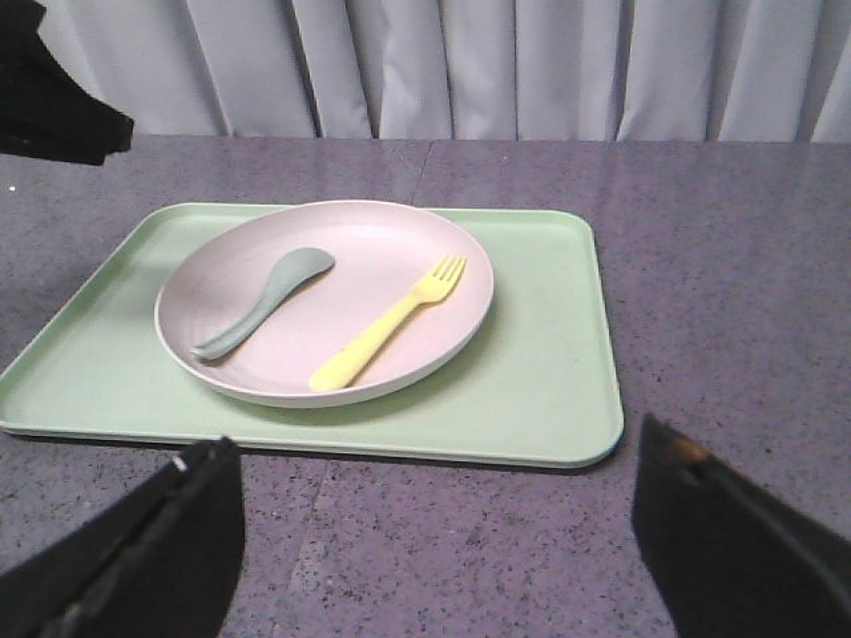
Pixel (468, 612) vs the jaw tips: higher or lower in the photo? lower
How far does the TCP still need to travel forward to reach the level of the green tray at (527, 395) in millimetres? 249 millimeters
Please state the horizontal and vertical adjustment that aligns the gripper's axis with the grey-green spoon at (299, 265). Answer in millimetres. left by 97 millimeters, down by 74 millimeters
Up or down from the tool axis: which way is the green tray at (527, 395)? down
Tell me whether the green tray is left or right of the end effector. right
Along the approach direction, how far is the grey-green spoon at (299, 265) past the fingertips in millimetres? 370 millimeters
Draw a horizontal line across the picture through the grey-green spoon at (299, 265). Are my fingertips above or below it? below
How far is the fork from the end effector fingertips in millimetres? 357 millimeters
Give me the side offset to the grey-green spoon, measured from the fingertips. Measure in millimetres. left by 97 millimeters
